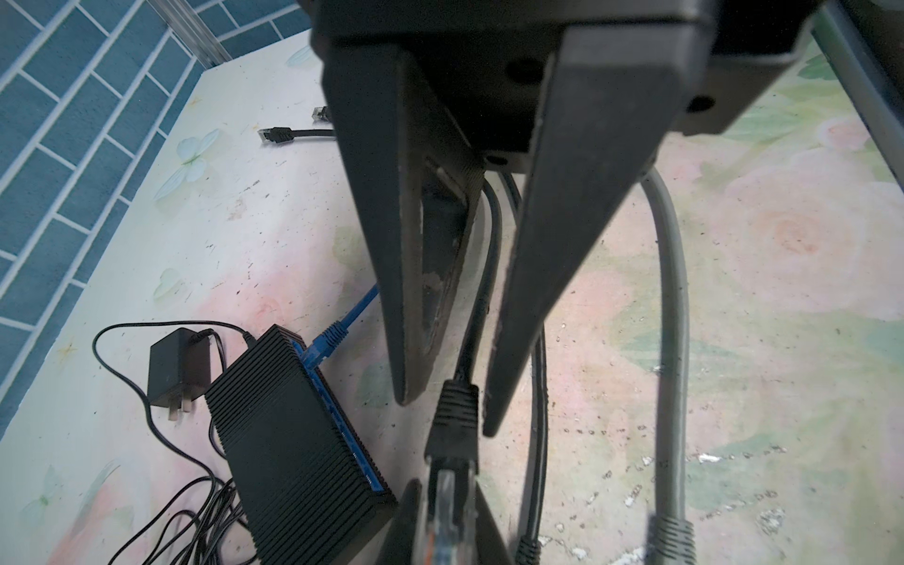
Input: Which way in the image should the black switch at pixel <293, 441> be dragged so it ends up nearer the black plug at pixel <453, 441>, left or right?
A: right B: left
Output: A
Input: Suppose the black plug at pixel <453, 441> is pushed on its right side, camera view. Does it slide toward the black switch at pixel <293, 441>?
A: yes B: no
Output: A
